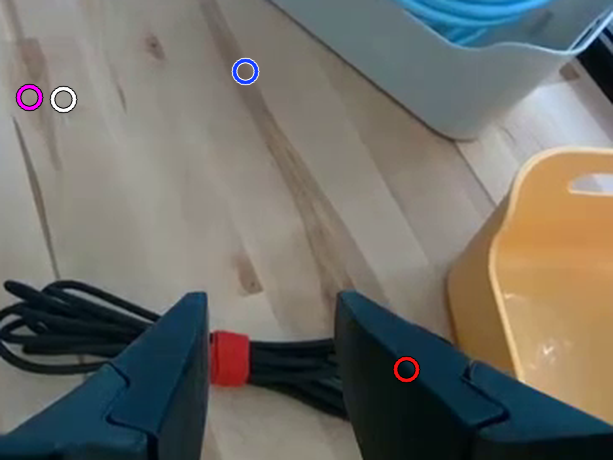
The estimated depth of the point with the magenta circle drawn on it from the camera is 10 in.
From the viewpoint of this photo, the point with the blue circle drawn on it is 12 in away.
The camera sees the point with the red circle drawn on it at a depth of 3 in.
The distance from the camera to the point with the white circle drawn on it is 11 in.
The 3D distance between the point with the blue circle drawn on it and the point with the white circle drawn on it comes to 4 in.
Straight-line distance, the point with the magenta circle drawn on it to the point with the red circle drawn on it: 10 in.
